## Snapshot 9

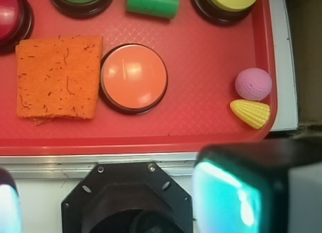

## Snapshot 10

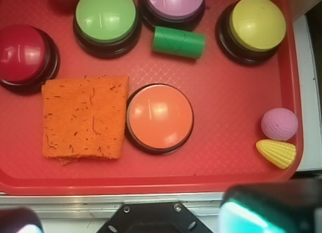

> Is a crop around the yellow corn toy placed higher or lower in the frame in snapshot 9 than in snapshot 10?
Higher.
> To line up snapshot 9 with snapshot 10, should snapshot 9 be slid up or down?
Down.
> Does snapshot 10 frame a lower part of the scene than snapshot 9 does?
No.
